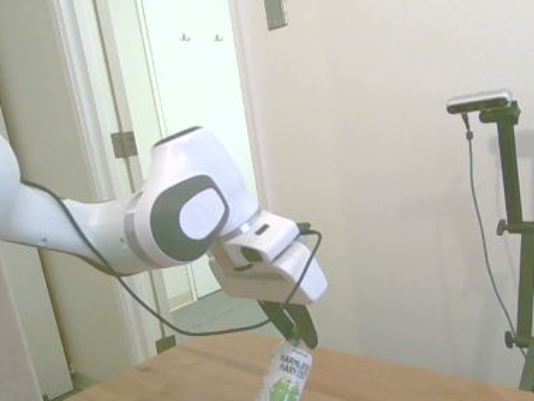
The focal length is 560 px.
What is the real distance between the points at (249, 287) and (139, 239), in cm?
20.5
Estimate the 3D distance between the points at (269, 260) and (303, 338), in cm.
16.7
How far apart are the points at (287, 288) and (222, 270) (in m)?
0.133
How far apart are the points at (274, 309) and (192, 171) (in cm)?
24.6
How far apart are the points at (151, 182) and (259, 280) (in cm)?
19.9
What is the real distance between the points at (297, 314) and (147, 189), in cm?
26.7
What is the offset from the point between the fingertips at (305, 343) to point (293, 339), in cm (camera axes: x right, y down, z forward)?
-1.9, -0.6, 0.0
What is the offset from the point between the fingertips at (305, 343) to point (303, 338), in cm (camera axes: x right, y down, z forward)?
-0.4, -1.2, -2.9
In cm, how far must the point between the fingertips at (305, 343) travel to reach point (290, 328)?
3.3
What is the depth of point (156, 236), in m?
0.598
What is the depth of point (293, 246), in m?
0.692
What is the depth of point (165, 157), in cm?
64.1
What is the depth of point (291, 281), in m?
0.694
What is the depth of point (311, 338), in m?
0.795
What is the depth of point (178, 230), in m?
0.601
